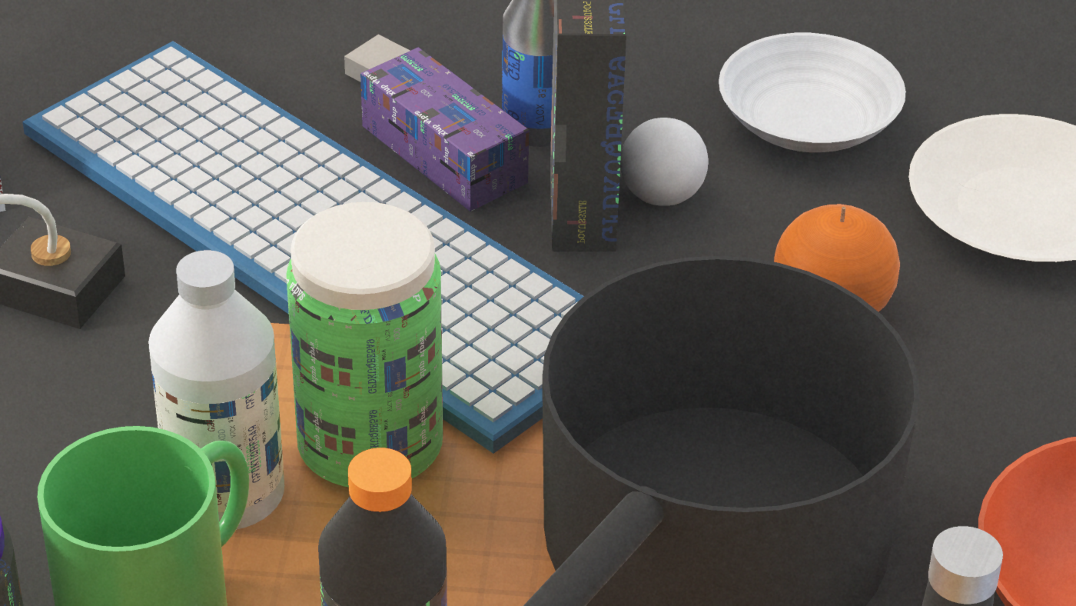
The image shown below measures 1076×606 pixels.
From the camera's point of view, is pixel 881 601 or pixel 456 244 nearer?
pixel 881 601

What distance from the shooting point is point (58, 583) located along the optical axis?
127.8 centimetres

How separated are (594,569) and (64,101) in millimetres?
635

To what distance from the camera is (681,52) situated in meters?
1.758

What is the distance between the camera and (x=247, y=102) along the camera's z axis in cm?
167.3

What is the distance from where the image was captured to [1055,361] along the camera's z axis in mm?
1520

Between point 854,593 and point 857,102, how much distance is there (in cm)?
47.0

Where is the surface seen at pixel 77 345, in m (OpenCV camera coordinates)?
(-0.278, 0.026, 1.517)

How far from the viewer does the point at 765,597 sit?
130.2 centimetres

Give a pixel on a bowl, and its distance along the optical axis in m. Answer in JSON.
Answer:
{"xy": [811, 91], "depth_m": 1.719}

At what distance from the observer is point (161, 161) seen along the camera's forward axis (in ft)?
5.335

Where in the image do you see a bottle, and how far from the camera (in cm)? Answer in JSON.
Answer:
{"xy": [382, 541], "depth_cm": 120.0}

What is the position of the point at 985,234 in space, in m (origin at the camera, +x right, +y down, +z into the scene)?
(0.286, -0.043, 1.604)

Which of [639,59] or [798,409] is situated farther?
[639,59]

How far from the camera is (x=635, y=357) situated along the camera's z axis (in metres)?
1.435

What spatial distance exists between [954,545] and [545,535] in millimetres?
360

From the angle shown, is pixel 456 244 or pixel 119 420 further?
pixel 456 244

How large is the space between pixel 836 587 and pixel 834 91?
0.495m

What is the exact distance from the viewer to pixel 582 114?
152.0 cm
